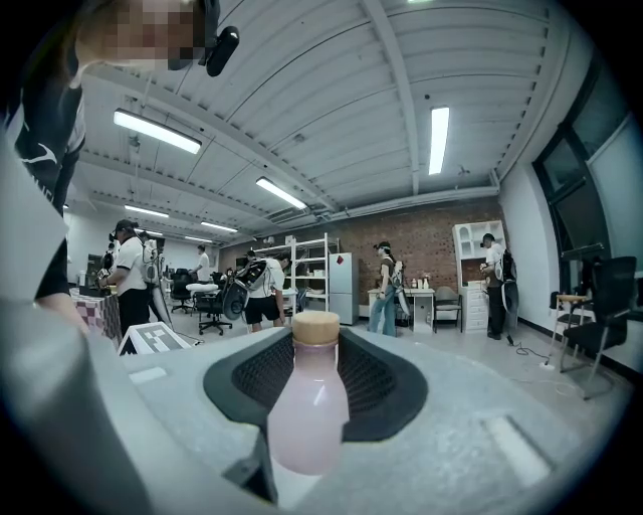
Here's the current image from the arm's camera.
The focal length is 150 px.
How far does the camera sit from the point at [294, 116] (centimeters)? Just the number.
141.4
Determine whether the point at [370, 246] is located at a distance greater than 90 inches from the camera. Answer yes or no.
Yes
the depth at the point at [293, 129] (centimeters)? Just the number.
161.3
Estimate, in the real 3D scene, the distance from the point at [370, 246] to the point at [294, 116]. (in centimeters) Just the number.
286.9
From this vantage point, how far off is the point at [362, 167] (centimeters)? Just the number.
236.8
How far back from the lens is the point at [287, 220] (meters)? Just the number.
4.148
